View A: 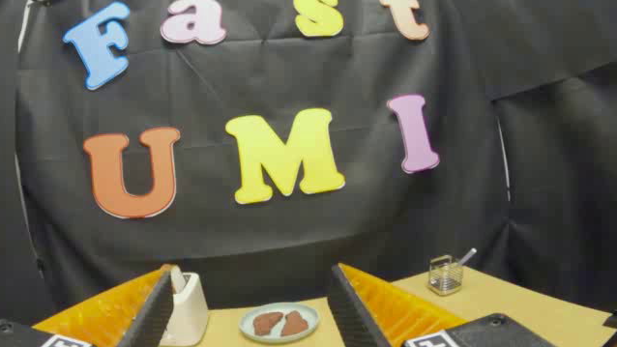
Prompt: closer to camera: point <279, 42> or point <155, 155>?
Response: point <155, 155>

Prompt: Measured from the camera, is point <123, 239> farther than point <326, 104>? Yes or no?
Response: No.

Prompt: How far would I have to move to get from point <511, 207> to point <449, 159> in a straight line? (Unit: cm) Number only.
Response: 41.2

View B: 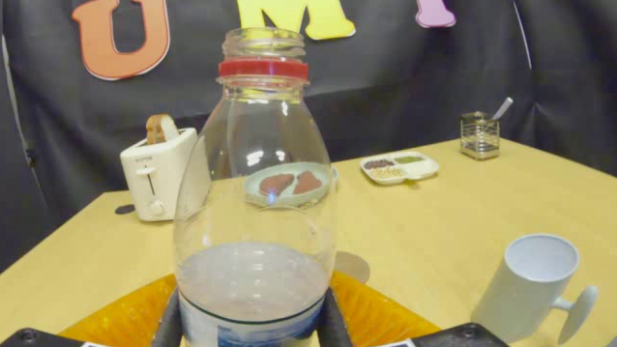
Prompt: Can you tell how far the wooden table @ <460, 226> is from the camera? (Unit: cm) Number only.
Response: 42.9

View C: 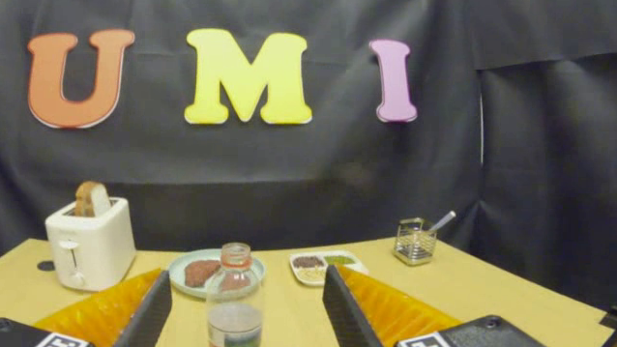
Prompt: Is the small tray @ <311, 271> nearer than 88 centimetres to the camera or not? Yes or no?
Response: Yes.

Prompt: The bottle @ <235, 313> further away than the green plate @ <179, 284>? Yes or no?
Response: No.

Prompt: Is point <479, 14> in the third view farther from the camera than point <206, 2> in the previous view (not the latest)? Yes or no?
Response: Yes.

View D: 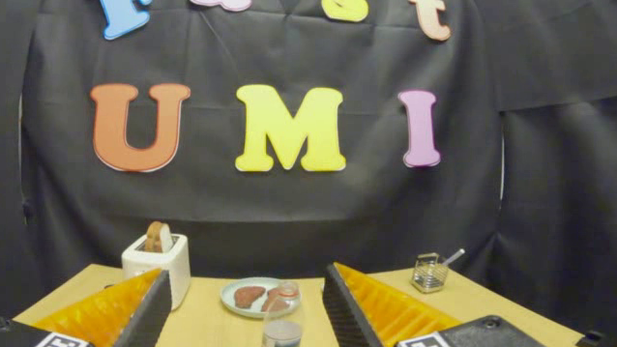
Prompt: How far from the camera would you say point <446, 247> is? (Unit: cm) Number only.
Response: 113.5

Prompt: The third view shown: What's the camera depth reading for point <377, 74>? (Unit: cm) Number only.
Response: 94.5

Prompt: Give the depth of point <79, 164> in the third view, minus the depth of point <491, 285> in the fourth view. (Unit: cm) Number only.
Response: -50.8

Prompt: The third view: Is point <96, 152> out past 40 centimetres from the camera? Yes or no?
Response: Yes.

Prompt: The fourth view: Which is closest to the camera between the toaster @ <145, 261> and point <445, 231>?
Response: toaster @ <145, 261>

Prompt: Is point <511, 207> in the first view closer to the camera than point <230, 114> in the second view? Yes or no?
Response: No.

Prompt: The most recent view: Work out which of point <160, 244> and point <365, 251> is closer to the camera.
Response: point <160, 244>

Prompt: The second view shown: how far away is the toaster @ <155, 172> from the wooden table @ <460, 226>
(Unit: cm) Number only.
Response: 52.4

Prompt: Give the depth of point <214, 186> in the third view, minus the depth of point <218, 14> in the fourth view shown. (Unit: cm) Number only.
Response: -15.0

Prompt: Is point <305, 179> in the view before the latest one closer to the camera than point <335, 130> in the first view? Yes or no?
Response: Yes.

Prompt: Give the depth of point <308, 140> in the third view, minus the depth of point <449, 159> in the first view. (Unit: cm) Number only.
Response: -26.7

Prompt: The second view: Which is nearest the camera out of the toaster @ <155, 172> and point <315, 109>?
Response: toaster @ <155, 172>

